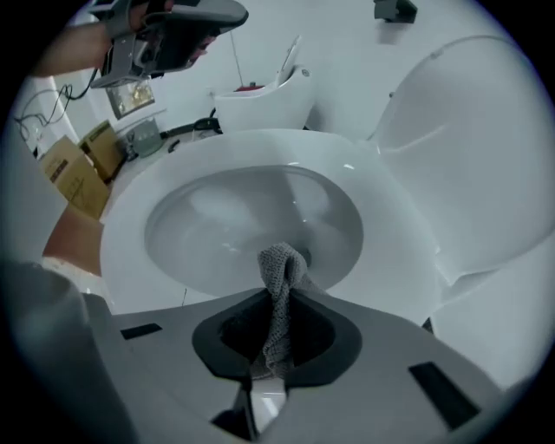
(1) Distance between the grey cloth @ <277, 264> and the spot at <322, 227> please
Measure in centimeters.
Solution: ~28.1 centimeters
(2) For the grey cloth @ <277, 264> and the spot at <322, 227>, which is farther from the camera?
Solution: the spot at <322, 227>
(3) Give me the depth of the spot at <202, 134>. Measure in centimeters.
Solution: ~113.4 centimeters
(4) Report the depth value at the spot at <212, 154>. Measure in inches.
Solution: ~8.0 inches
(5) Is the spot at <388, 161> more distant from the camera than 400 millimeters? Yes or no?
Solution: no
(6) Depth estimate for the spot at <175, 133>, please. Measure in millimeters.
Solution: ~1127 millimeters
